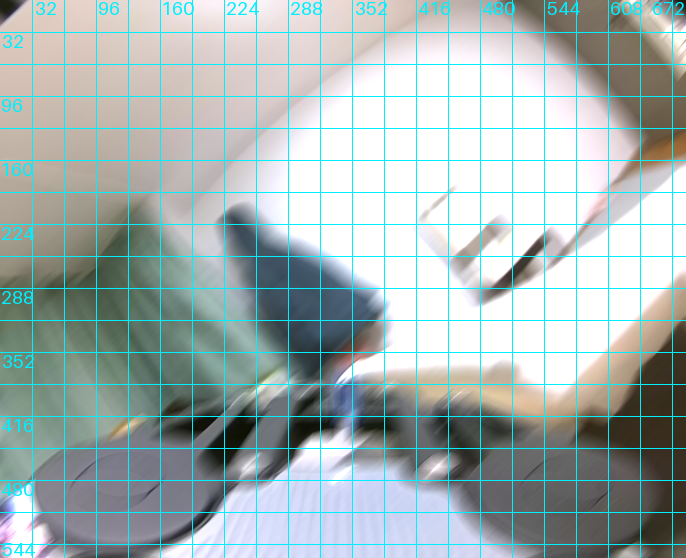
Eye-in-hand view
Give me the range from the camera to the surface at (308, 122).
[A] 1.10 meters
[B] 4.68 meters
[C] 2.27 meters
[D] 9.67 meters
C
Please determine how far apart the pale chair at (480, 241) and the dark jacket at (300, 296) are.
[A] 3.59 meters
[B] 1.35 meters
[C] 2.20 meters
B
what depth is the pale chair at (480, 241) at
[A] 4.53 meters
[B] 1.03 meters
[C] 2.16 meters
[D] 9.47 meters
C
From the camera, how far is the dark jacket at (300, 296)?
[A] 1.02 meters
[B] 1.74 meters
B
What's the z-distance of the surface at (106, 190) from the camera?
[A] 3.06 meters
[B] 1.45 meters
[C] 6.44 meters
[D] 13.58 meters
B
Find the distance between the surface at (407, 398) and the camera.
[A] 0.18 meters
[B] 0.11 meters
B
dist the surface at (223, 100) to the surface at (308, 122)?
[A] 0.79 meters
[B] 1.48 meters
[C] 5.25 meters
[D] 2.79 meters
A
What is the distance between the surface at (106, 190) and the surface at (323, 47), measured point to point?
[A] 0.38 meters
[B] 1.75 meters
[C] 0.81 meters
B
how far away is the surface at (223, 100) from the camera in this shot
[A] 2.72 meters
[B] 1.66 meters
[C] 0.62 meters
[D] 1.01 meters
B
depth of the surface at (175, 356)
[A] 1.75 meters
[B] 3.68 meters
A
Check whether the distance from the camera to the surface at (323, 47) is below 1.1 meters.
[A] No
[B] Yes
A
